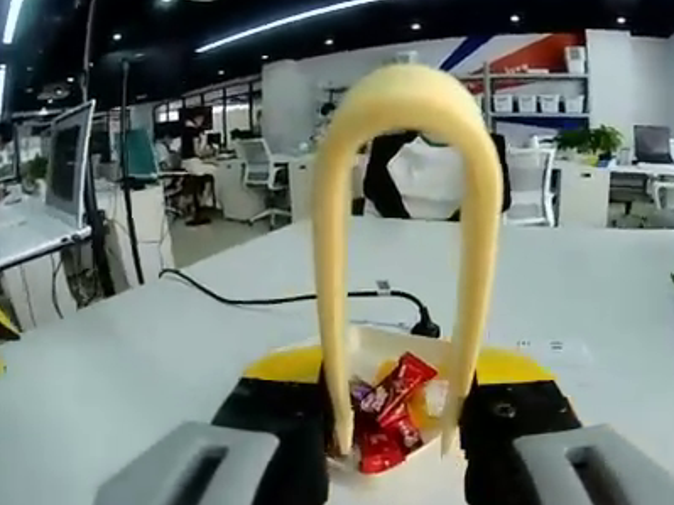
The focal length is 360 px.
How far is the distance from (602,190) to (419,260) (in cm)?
214.2

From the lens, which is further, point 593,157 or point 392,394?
point 593,157

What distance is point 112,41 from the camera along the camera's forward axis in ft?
11.069

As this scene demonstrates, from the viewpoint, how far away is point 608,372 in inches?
11.60

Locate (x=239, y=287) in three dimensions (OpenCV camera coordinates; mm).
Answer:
(-178, 68, 630)

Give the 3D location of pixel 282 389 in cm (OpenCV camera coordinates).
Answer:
(-1.4, 3.4, 8.3)

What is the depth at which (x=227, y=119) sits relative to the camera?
17.082 ft

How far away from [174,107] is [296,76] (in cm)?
198.5

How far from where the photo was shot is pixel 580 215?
211.3 cm

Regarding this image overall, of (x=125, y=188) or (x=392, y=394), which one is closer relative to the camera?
(x=392, y=394)

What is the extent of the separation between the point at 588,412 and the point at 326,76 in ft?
18.426

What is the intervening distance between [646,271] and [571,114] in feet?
13.537

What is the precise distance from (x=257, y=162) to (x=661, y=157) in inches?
152.00

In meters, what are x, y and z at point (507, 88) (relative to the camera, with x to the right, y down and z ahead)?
(2.226, -2.132, 3.935)

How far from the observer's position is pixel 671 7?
1.940 metres

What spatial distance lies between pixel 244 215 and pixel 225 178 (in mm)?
491

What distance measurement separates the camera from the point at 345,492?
9.31 inches

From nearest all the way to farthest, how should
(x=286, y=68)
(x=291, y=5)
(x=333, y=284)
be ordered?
(x=333, y=284), (x=291, y=5), (x=286, y=68)

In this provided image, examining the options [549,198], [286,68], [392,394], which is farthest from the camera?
[286,68]

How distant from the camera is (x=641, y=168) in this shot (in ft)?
6.009

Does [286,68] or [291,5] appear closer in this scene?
[291,5]

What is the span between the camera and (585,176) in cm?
202.8

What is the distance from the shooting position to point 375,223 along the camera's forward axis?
40.08 inches
